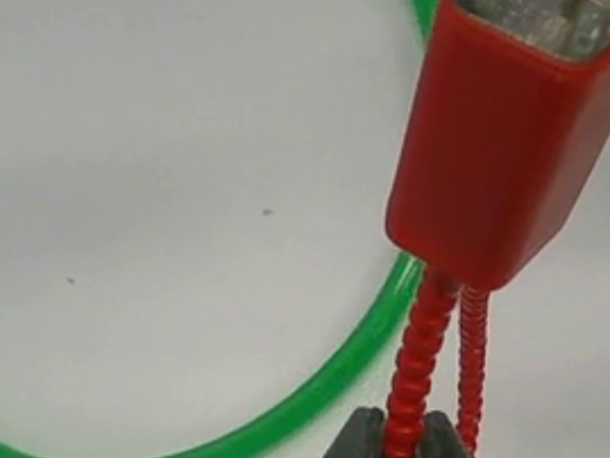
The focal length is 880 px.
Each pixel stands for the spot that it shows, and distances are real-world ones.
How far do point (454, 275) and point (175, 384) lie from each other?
0.837 ft

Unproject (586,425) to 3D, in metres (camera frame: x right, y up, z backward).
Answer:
(0.087, -0.060, -0.261)

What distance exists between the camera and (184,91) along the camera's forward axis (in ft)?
1.280

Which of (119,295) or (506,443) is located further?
(119,295)

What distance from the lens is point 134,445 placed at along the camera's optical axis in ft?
1.111

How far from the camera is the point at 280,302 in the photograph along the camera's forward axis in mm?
331

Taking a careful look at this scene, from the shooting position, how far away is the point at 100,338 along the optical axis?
0.365m

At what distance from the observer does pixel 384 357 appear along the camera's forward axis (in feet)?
0.992

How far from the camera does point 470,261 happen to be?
0.097 metres

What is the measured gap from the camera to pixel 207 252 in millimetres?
354

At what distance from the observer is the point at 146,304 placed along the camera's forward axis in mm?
359

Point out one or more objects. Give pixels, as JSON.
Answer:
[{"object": "red cable lock", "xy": [515, 134]}]

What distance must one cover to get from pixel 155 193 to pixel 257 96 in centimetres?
5.8

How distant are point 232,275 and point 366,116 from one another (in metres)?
0.079

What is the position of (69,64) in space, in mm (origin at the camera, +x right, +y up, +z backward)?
(-107, 74, -429)

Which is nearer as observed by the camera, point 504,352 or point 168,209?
point 504,352

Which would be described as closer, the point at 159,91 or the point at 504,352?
the point at 504,352

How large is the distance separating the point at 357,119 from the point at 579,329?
4.80 inches
